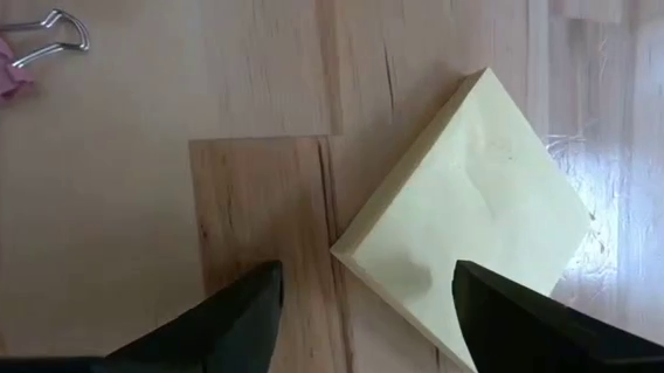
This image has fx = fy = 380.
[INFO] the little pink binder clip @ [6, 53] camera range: 3.0 inches
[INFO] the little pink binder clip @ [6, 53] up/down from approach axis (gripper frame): up by 2.3 inches
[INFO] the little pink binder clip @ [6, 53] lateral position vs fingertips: left by 3.0 inches
